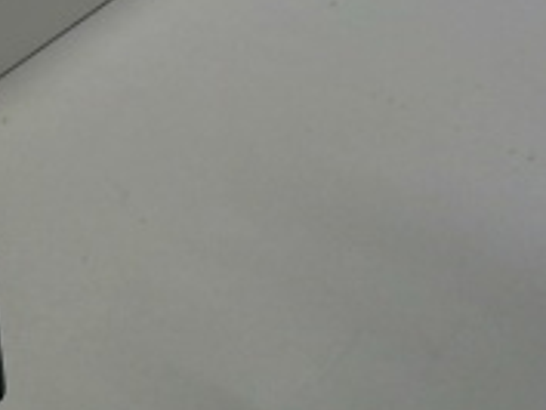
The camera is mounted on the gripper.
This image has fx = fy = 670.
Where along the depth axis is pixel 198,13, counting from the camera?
0.254 metres
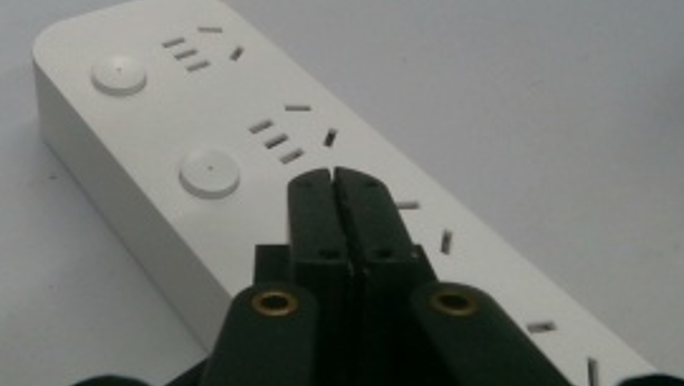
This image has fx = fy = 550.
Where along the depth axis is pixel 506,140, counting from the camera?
0.222 metres
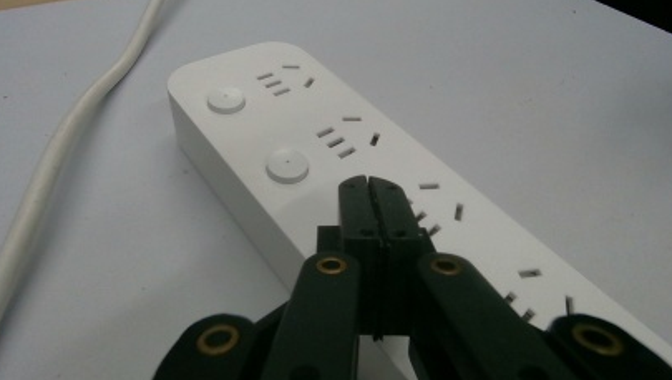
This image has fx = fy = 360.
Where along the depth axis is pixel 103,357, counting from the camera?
0.107 metres
